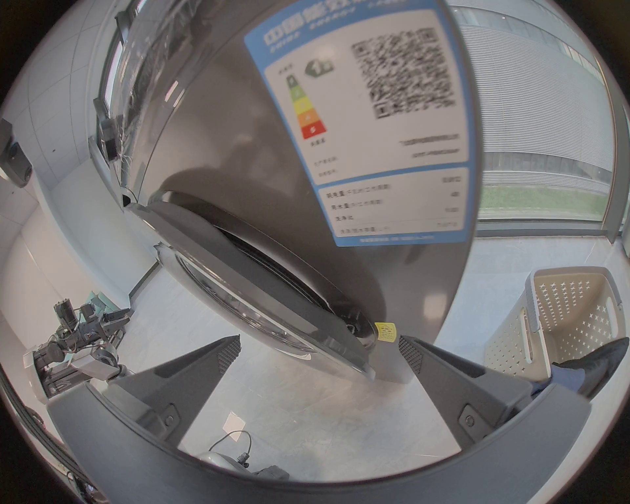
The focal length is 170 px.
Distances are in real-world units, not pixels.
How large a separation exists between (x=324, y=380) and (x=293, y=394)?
13.5 centimetres

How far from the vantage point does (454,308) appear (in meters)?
0.522

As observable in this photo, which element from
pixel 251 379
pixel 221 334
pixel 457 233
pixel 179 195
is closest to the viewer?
pixel 457 233

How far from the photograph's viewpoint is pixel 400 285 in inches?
4.03

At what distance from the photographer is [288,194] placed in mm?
85

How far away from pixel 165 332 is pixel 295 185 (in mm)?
1754

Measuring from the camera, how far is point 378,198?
6.8 cm

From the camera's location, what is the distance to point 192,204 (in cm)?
12.6

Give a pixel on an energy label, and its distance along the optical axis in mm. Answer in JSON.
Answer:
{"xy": [381, 118], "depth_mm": 46}

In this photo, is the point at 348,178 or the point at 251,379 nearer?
the point at 348,178

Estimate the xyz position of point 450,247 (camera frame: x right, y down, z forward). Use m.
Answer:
(0.065, -0.002, 0.069)

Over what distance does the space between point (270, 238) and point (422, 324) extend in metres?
0.143

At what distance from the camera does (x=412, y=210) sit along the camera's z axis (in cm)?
6.6

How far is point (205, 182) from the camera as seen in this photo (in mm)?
102

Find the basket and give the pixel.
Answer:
(571, 314)

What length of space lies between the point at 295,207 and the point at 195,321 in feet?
4.633

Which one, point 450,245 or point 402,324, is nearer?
point 450,245

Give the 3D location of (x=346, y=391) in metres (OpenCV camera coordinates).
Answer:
(0.105, 0.479, 0.479)

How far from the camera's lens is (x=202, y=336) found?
3.018 ft
